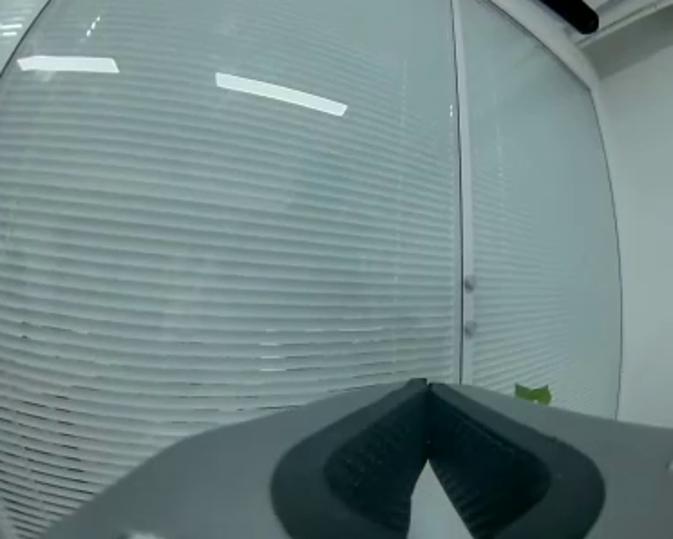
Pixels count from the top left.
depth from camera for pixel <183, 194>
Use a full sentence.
Seen from the camera, pixel <183, 194> lies at a depth of 459 millimetres.
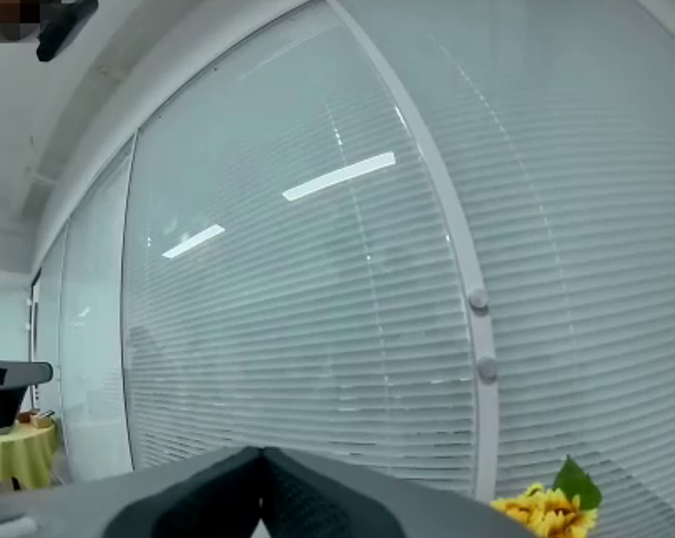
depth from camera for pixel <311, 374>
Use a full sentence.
Seen from the camera, pixel <311, 374> lies at a depth of 489 millimetres.
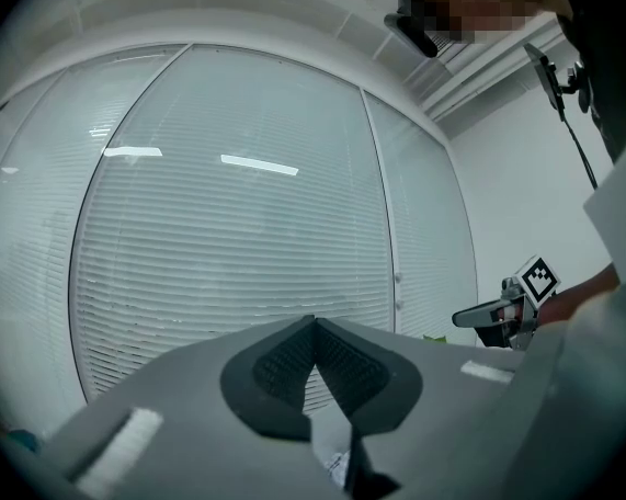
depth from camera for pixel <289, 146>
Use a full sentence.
Seen from the camera, pixel <289, 146> lies at a depth of 537 millimetres.
